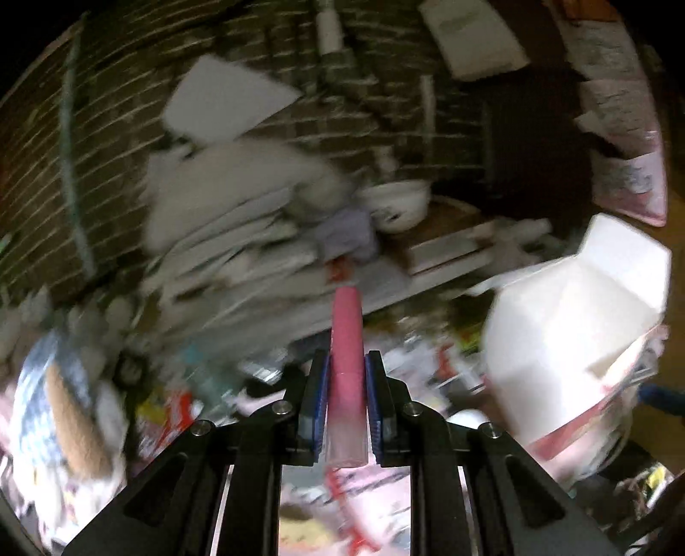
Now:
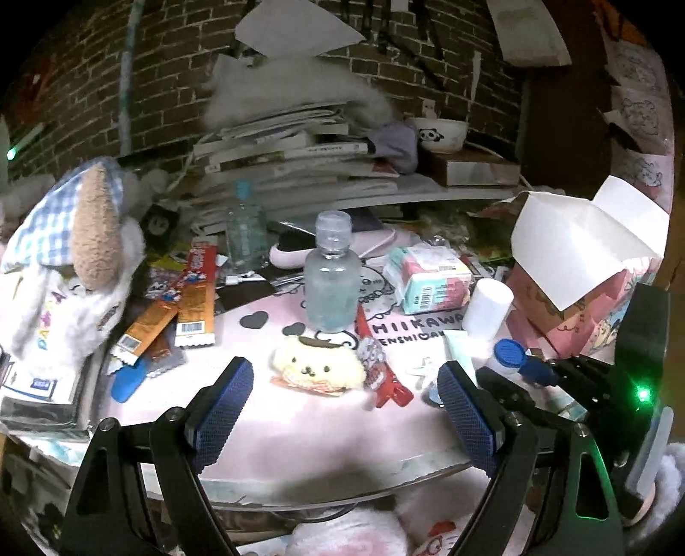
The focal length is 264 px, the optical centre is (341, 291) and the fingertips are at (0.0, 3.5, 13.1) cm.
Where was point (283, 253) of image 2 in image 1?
[250, 403]
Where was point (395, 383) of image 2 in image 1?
[361, 542]
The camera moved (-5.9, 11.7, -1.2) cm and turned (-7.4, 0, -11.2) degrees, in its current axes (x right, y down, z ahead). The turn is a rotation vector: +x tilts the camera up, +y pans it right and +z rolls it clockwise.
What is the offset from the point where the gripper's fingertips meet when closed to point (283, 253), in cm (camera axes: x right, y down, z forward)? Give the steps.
In image 1: (250, 403)
Lens distortion: too large to triangulate
Estimated depth ≈ 31.0 cm
Right of the camera ≈ -7.1 cm
Down from the camera ≈ -4.5 cm
Offset = (right, down, depth) − fingertips = (-7.1, -4.5, 31.0) − (0.0, 3.5, 13.1) = (-7.1, -8.0, 17.9) cm
Would closing now pinch that exact spot? no
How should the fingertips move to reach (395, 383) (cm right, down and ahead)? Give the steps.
In image 1: (361, 542)
Lens distortion: too large to triangulate
Estimated depth ≈ 17.9 cm
Right of the camera ≈ 3.9 cm
Down from the camera ≈ 6.6 cm
Offset = (right, down, depth) − fingertips = (3.9, 6.6, 17.9) − (0.0, 3.5, 13.1) = (3.9, 3.1, 4.8) cm
Would closing now pinch that exact spot? no
